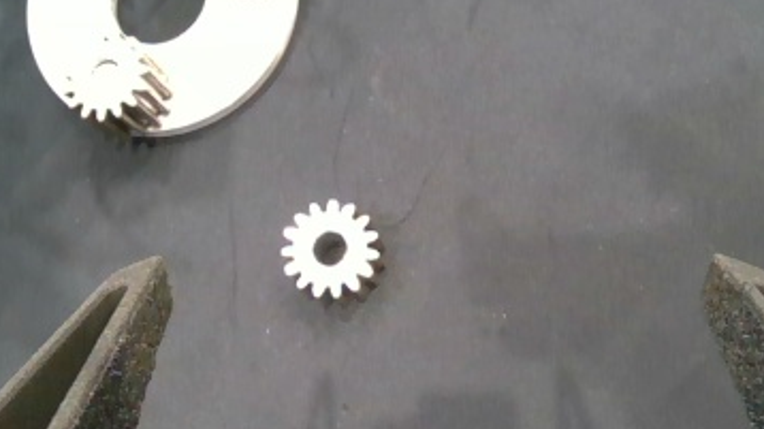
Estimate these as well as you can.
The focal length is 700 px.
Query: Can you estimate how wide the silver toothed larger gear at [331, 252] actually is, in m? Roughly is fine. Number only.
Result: 0.04
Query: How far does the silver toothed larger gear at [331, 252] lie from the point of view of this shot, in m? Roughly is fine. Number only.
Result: 0.30
